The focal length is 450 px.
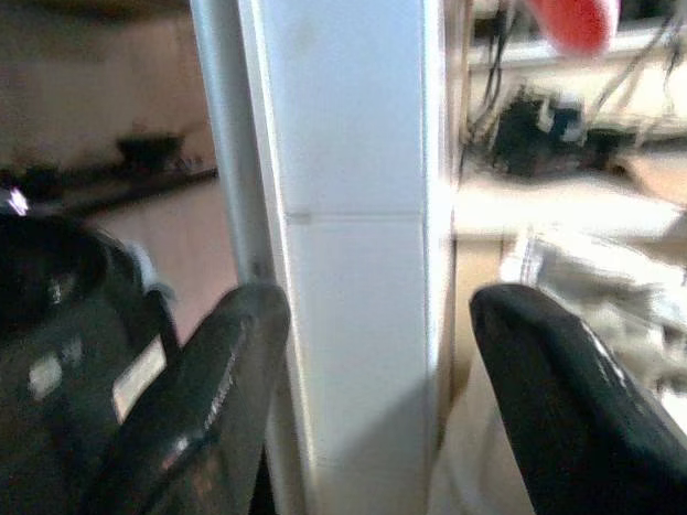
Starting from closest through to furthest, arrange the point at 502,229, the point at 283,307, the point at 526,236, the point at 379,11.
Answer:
1. the point at 283,307
2. the point at 379,11
3. the point at 526,236
4. the point at 502,229

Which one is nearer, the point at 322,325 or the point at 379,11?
the point at 379,11

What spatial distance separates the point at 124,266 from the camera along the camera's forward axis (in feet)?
1.056

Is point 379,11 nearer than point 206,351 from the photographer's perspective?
No

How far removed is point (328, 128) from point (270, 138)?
46 millimetres

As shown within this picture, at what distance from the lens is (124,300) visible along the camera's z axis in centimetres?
31.0

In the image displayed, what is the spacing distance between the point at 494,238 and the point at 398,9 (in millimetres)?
331

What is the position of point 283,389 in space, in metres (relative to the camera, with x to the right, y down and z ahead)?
(-0.059, 0.132, 0.448)

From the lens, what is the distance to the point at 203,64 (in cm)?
34.2

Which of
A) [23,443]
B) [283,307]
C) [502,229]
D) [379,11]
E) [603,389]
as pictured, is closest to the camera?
[603,389]

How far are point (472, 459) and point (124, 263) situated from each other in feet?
0.966

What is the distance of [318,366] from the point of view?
1.446 ft

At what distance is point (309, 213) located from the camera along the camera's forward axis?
383 mm

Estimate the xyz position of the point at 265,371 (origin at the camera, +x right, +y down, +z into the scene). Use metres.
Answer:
(-0.015, 0.021, 0.085)

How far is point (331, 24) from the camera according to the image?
1.049 feet

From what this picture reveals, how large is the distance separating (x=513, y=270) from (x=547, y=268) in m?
0.030

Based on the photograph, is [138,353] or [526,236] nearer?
[138,353]

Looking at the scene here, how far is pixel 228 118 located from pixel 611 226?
440 mm

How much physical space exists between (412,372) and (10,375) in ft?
1.015

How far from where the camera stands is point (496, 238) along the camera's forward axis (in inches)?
22.08

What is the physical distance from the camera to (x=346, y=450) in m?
0.474

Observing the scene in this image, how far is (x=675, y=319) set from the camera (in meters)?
0.325

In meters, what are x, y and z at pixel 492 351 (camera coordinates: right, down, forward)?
(0.031, 0.020, 0.094)
